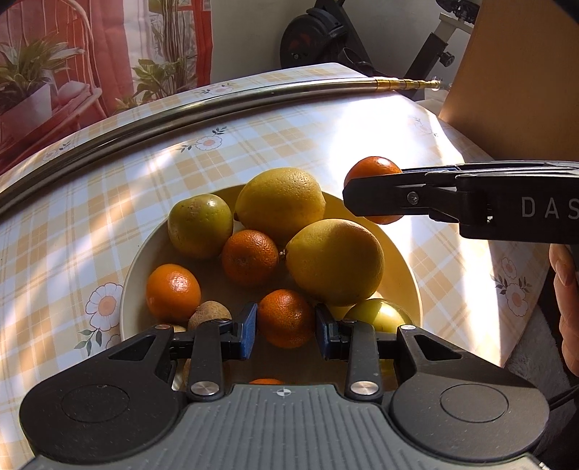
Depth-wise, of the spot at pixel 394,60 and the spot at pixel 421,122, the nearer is the spot at pixel 421,122.
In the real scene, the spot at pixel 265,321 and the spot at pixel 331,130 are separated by 275mm, point to point.
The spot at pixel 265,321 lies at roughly 135mm from the camera.
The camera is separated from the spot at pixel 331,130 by 324mm.
